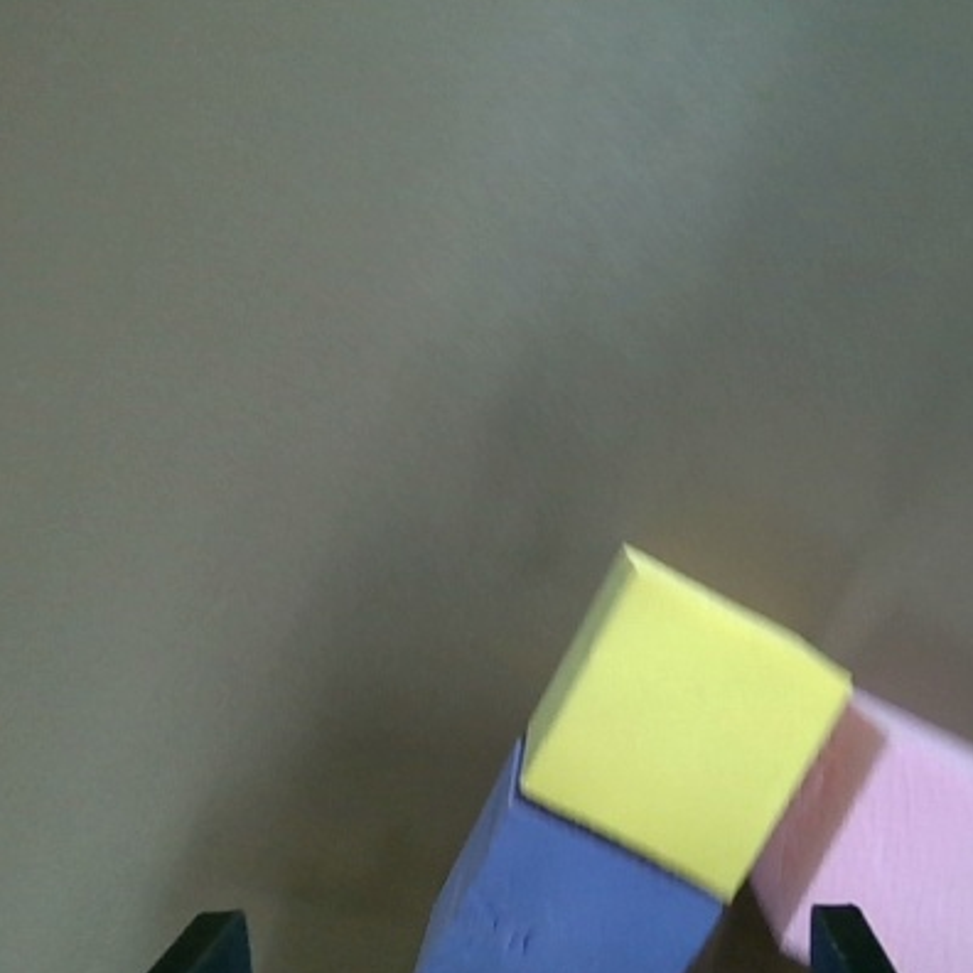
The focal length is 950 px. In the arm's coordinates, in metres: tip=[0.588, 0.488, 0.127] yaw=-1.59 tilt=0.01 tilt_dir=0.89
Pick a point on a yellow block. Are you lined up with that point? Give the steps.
Yellow block: pixel (686, 716)
Spot straight below the gripper: (548, 793)
Gap right in the picture ≈ 0.034 m
Gap up in the picture ≈ 0.019 m
Picture right, in the arm's axes = (cos(yaw), sin(yaw)) = (cos(-1.59), sin(-1.59)) = (-0.019, -1.000)
Picture up, in the arm's axes = (-sin(yaw), cos(yaw)) = (1.000, -0.019)
Move = gap right × picture right + gap up × picture up = 0.034 × (-0.019, -1.000) + 0.019 × (1.000, -0.019) = (0.018, -0.034) m
New position = tip + move = (0.588, 0.488) + (0.018, -0.034) = (0.606, 0.454) m
Length of the move = √(0.018² + (-0.034)²) = 0.038 m
Lined up (within 0.02 m)? 0.038 ≥ 0.02, so no
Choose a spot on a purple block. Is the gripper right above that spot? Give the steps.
Purple block: pixel (551, 927)
Spot straight below the gripper: (548, 793)
Gap right in the picture ≈ 0.000 m
Gap up in the picture ≈ -0.035 m
Picture right, in the arm's axes = (cos(yaw), sin(yaw)) = (cos(-1.59), sin(-1.59)) = (-0.019, -1.000)
Picture up, in the arm's axes = (-sin(yaw), cos(yaw)) = (1.000, -0.019)
Move = gap right × picture right + gap up × picture up = 0.000 × (-0.019, -1.000) + (-0.035) × (1.000, -0.019) = (-0.035, 0.001) m
New position = tip + move = (0.588, 0.488) + (-0.035, 0.001) = (0.553, 0.489) m
Length of the move = √((-0.035)² + 0.001²) = 0.035 m
Lined up (within 0.02 m)? 0.035 ≥ 0.02, so no
